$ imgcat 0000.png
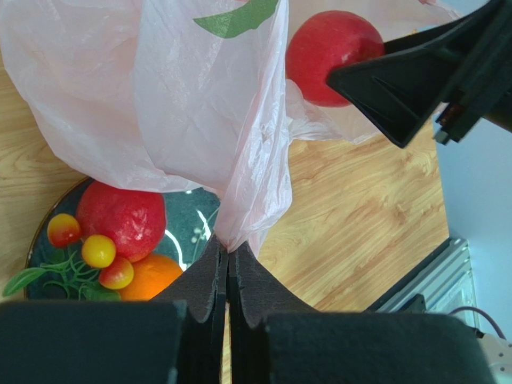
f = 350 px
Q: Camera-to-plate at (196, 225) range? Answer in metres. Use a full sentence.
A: In this image, the depth of the plate at (196, 225) is roughly 0.378 m.
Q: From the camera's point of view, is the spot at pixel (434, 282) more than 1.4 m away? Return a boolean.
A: False
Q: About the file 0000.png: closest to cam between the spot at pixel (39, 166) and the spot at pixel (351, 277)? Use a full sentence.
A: Comparing the spot at pixel (39, 166) with the spot at pixel (351, 277), the nearer to the camera is the spot at pixel (39, 166).
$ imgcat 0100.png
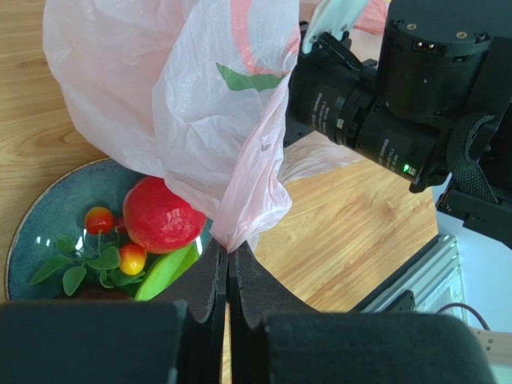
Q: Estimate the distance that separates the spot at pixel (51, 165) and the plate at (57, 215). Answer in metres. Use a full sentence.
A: The straight-line distance between the spot at pixel (51, 165) and the plate at (57, 215) is 0.048 m.
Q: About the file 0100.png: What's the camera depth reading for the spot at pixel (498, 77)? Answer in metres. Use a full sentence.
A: Looking through the camera, the spot at pixel (498, 77) is about 0.193 m away.
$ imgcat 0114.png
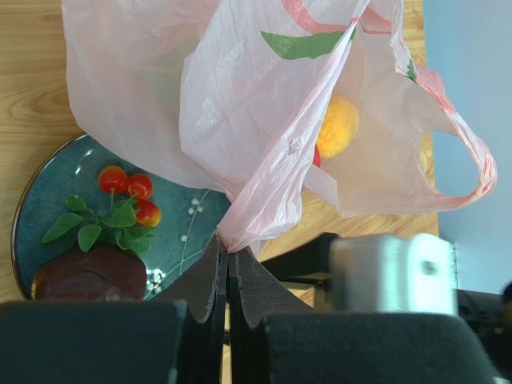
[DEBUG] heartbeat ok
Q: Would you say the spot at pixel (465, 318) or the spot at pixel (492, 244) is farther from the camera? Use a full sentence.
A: Looking at the spot at pixel (465, 318) and the spot at pixel (492, 244), the one further back is the spot at pixel (492, 244).
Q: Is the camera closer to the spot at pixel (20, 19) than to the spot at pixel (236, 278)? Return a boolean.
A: False
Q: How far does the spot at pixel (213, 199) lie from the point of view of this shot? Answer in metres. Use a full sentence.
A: The camera sees the spot at pixel (213, 199) at a depth of 0.377 m.
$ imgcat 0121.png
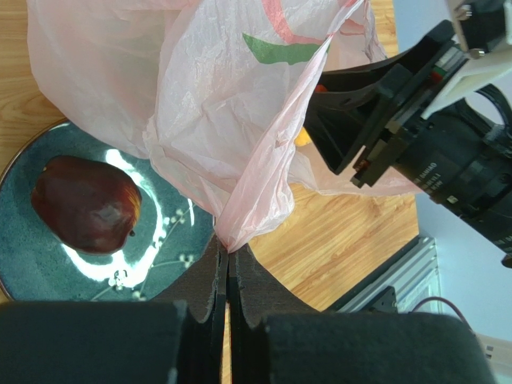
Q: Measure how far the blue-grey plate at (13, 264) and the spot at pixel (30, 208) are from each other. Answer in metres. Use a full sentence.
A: The spot at pixel (30, 208) lies at a distance from the blue-grey plate at (13, 264) of about 0.047 m.
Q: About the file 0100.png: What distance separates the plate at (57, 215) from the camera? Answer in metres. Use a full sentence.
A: The plate at (57, 215) lies at roughly 0.286 m from the camera.
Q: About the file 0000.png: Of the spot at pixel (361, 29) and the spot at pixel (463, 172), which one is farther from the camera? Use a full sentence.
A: Of the spot at pixel (463, 172) and the spot at pixel (361, 29), the one with the larger depth is the spot at pixel (463, 172).
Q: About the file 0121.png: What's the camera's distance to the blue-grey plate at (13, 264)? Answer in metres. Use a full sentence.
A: The blue-grey plate at (13, 264) is at a depth of 0.261 m.
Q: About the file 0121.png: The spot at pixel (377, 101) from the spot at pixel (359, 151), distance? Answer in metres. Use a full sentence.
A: The direct distance between the spot at pixel (377, 101) and the spot at pixel (359, 151) works out to 0.038 m.
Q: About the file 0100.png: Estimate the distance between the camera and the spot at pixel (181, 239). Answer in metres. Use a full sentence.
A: The range from the camera to the spot at pixel (181, 239) is 0.296 m.
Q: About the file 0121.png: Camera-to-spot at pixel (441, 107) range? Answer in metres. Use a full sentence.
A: The camera sees the spot at pixel (441, 107) at a depth of 0.200 m.
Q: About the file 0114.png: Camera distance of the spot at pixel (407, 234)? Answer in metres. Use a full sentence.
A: The spot at pixel (407, 234) has a depth from the camera of 0.675 m.
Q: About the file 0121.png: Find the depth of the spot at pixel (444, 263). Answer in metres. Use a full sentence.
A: From where the picture was taken, the spot at pixel (444, 263) is about 0.832 m away.
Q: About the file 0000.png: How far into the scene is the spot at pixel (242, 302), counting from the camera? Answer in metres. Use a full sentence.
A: The distance between the lens and the spot at pixel (242, 302) is 0.078 m.
